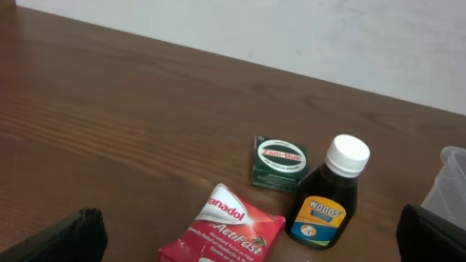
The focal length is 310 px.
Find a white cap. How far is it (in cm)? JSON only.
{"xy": [347, 159], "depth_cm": 23.0}
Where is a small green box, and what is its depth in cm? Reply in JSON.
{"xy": [281, 166], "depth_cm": 33.5}
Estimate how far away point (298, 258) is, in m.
0.275
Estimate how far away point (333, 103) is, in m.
0.542
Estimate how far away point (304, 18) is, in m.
0.563
